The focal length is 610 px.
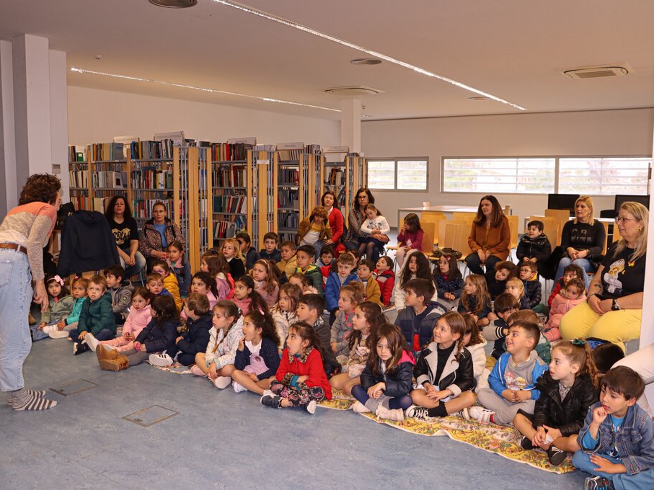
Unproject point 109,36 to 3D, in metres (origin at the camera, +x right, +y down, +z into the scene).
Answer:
(-2.55, -2.45, 7.05)

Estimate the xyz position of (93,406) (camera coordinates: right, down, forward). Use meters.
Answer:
(-1.58, 1.09, 4.05)

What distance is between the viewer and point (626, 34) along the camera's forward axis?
6995 millimetres

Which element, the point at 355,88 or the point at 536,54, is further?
the point at 355,88

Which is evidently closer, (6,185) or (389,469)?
(389,469)

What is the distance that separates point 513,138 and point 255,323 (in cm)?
1355

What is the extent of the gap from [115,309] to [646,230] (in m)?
4.79

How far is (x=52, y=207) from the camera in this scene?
12.8ft

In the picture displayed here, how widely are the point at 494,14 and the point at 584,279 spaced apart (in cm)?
285

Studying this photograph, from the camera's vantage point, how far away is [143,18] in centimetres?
623

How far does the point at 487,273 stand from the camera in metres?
7.25

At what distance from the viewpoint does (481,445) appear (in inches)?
138

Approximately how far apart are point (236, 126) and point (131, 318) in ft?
34.0

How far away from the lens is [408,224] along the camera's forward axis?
26.9 feet

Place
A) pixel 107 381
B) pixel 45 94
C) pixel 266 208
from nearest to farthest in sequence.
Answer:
pixel 107 381 < pixel 45 94 < pixel 266 208

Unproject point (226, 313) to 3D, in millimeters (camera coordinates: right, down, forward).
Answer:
(-762, 514, 4555)

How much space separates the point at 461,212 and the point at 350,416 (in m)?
8.15

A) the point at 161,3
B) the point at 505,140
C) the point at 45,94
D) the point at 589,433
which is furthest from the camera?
the point at 505,140

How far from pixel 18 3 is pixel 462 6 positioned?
13.8 feet

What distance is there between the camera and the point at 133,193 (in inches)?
363

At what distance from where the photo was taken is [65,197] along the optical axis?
7554mm

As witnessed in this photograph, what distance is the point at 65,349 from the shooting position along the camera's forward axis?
17.5 feet

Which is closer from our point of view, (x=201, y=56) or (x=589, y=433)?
(x=589, y=433)
